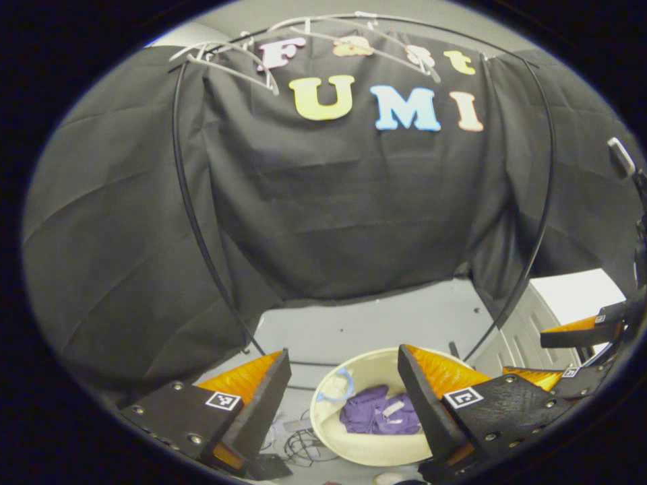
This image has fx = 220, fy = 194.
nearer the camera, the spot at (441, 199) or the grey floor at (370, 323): The spot at (441, 199)
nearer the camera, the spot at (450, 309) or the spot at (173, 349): The spot at (173, 349)
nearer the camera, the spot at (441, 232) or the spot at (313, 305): The spot at (441, 232)
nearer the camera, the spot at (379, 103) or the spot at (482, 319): The spot at (379, 103)
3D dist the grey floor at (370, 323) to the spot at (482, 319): 684 mm
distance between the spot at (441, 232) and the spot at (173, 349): 1479 mm
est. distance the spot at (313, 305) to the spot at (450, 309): 833 mm
